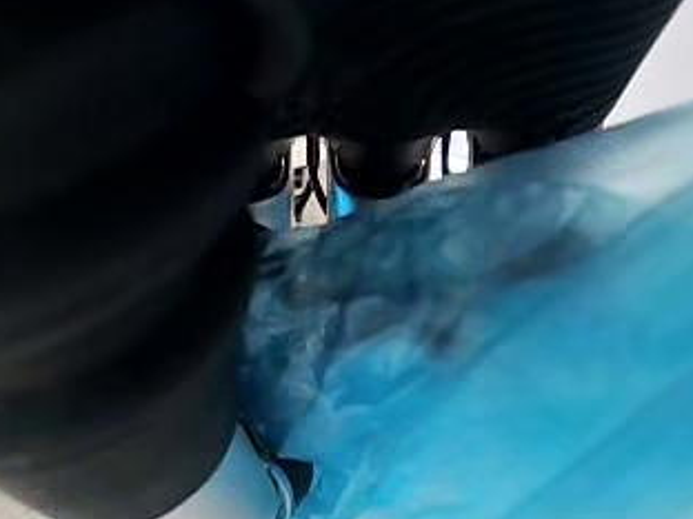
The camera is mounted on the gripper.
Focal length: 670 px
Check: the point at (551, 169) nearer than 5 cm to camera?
No
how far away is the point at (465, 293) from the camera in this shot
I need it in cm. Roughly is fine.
9
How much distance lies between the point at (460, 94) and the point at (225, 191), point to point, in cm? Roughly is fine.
3
